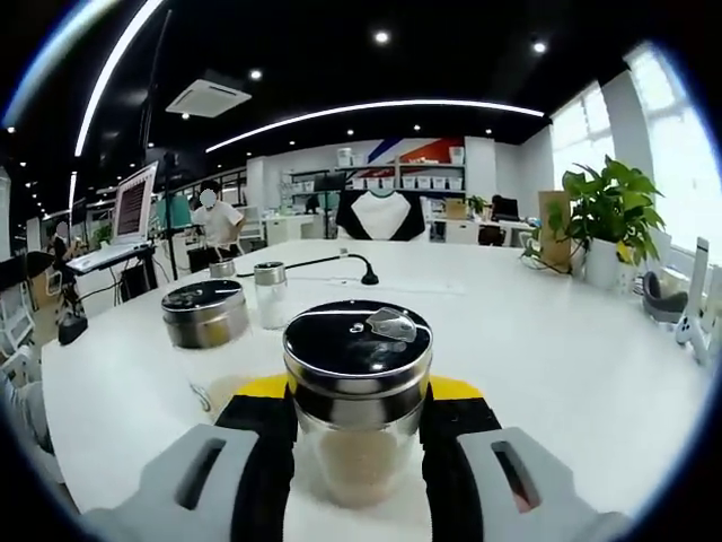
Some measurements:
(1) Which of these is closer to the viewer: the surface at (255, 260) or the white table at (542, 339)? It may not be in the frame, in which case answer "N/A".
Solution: The white table at (542, 339)
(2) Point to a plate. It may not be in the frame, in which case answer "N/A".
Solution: N/A
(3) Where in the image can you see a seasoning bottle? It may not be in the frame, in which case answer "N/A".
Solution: (358, 395)
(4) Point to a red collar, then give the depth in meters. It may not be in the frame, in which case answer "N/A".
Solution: N/A
